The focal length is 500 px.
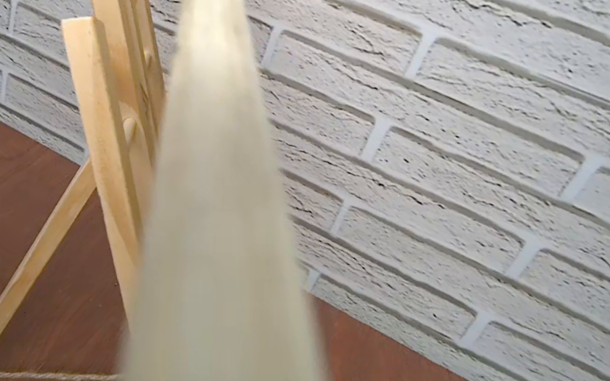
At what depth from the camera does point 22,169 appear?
20.76 inches

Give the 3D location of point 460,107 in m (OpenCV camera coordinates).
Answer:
(0.133, -0.071, 0.469)

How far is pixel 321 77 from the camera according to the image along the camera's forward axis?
478 millimetres

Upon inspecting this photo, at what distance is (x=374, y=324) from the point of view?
0.599 meters

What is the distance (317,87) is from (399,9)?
10.0 cm

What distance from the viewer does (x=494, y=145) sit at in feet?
1.577

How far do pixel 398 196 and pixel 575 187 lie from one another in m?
0.146

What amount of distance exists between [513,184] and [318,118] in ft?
0.595

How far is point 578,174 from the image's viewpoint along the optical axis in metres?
0.482

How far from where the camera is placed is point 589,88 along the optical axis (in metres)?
0.448

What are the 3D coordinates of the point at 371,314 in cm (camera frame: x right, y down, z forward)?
(6.6, 12.4, 59.2)

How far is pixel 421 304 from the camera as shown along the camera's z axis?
0.568 metres

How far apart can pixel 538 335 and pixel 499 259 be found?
0.283ft

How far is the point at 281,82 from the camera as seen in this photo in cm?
48.9

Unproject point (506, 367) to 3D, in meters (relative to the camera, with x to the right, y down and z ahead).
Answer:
(0.197, 0.163, 0.581)

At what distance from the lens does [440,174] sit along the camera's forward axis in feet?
1.647

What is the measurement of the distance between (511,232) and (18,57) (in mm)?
569
